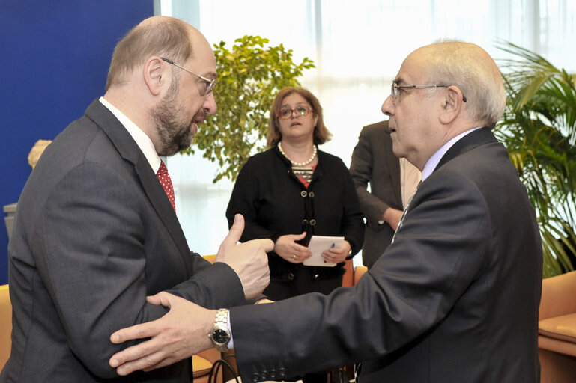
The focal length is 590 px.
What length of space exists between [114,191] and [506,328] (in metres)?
1.02

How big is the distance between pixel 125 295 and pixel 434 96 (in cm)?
101

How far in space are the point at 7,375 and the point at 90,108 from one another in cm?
71

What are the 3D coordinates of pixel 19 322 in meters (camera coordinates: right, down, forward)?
(-0.67, 0.32, 1.47)

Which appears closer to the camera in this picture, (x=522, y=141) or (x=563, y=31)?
(x=522, y=141)

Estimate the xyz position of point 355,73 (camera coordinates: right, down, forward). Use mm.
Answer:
(802, -1404, 7074)

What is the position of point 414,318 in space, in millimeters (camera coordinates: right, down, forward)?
(298, 299, 1398)

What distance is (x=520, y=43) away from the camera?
728cm

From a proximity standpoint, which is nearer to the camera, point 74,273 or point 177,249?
point 74,273

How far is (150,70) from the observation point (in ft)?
5.27

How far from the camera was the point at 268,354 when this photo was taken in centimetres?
144

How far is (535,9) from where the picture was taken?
285 inches

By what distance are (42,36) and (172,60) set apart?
4377mm

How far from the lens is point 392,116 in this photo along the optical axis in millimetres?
1896

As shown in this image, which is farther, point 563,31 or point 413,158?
point 563,31

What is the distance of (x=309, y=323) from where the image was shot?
1.44 meters

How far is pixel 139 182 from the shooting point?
1.48 meters

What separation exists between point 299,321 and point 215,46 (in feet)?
12.5

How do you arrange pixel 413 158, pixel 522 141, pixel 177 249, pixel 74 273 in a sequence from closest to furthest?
1. pixel 74 273
2. pixel 177 249
3. pixel 413 158
4. pixel 522 141

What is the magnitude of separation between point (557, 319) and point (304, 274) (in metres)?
1.56

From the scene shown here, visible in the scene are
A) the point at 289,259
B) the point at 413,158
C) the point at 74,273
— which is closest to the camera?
the point at 74,273

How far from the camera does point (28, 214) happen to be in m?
1.40

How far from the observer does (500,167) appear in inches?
60.1
